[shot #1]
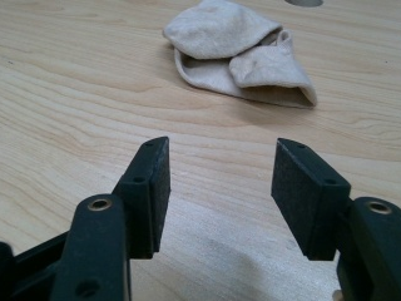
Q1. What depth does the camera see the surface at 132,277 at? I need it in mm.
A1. roughly 118 mm

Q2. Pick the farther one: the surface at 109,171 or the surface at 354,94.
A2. the surface at 354,94

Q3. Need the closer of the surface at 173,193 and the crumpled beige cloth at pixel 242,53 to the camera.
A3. the surface at 173,193

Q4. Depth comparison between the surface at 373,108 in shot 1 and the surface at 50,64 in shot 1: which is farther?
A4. the surface at 50,64 in shot 1

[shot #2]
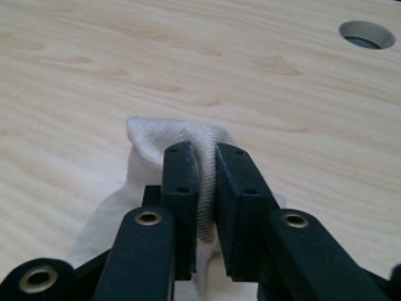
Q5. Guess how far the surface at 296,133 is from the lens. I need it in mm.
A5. roughly 221 mm

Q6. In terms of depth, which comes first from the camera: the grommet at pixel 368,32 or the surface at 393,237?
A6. the surface at 393,237

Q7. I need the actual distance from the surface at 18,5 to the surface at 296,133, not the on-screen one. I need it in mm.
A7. roughly 305 mm

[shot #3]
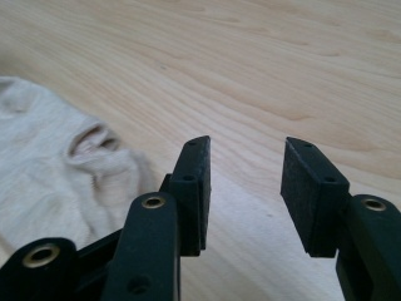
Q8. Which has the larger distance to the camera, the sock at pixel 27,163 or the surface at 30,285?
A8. the sock at pixel 27,163

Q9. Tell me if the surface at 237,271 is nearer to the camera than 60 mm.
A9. nope

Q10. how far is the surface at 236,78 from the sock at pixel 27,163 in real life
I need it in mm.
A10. roughly 167 mm

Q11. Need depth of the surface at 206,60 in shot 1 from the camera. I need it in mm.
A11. roughly 222 mm

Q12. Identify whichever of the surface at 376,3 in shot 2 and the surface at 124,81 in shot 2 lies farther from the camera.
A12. the surface at 376,3 in shot 2

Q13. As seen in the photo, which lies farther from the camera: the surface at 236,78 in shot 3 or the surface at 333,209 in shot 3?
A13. the surface at 236,78 in shot 3

